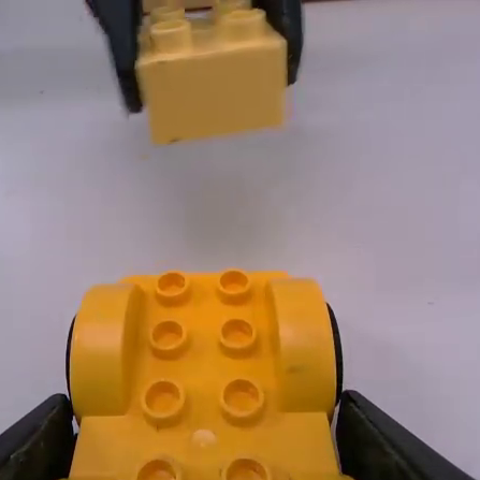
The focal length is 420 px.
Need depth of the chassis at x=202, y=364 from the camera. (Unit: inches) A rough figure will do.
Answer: 4 inches
